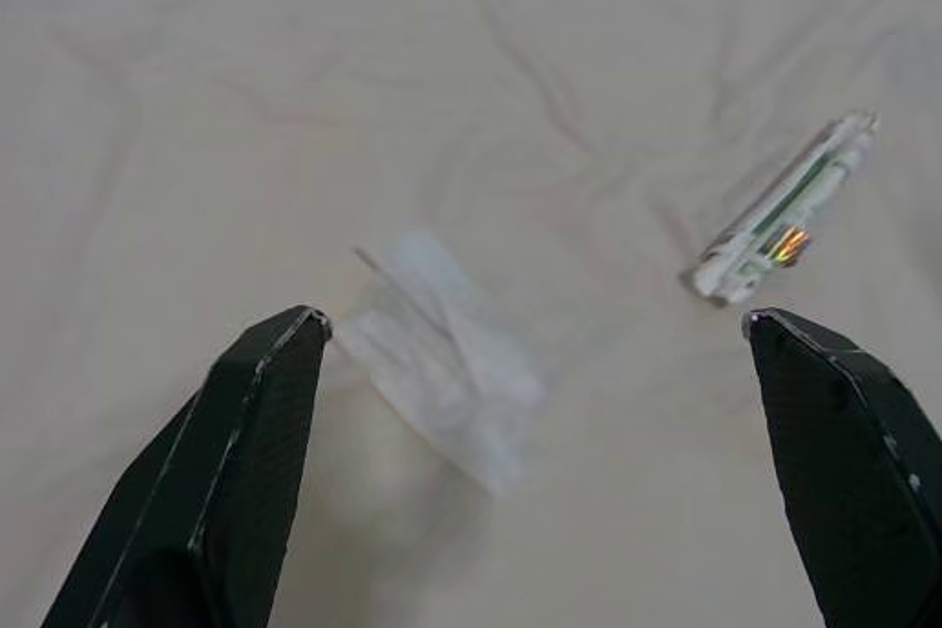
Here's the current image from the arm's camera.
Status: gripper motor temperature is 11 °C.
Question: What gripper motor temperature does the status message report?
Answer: 11 °C

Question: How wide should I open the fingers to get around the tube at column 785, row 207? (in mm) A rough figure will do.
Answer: 31

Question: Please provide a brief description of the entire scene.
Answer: Two dark gripper fingers extend into the view from the lower left and lower right, above a pale, wrinkled surface. A thin, whitish, crumpled item lies near the centre, and a slender white and green object with a shiny gold-orange patch lies at the upper right.

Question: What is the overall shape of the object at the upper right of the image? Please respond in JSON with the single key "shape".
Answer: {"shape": "long and narrow"}

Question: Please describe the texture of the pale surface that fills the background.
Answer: The pale surface is cloth-like, with soft wrinkles and creases running across it.

